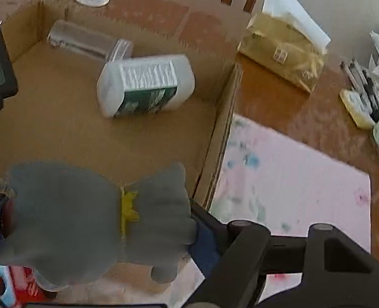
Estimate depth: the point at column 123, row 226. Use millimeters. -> 122 mm.
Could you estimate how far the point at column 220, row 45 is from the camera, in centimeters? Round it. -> 56 cm.
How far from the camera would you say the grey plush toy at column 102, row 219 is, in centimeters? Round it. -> 12 cm.
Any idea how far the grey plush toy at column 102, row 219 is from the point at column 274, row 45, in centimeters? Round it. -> 46 cm.
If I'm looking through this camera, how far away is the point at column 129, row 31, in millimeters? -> 394 mm.
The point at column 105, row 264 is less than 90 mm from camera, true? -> No.
